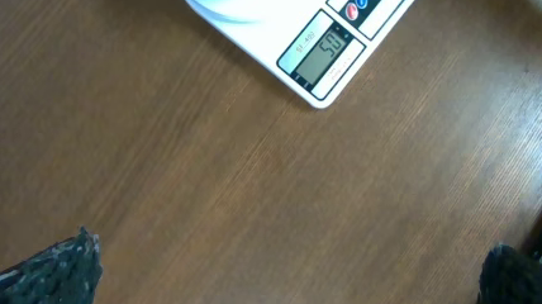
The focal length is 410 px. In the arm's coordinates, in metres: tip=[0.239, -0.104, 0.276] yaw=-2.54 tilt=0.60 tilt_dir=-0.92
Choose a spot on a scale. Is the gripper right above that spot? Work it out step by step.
Scale: at (309, 15)
Going straight down, the gripper lands at: (305, 198)
Gap right in the image: about 0.003 m
Gap up in the image: about 0.167 m
Image right, in the arm's axes = (cos(yaw), sin(yaw)) = (cos(-2.54), sin(-2.54)) = (-0.824, -0.566)
Image up, in the arm's axes = (-sin(yaw), cos(yaw)) = (0.566, -0.824)
Move = gap right * image right + gap up * image up = 0.003 * (-0.824, -0.566) + 0.167 * (0.566, -0.824) = (0.092, -0.139) m
Goal = tip + move = (0.239, -0.104) + (0.092, -0.139) = (0.331, -0.243) m
Length of the move = sqrt(0.092^2 + (-0.139)^2) = 0.167 m
Lined up (within 0.02 m)? 0.167 >= 0.02, so no
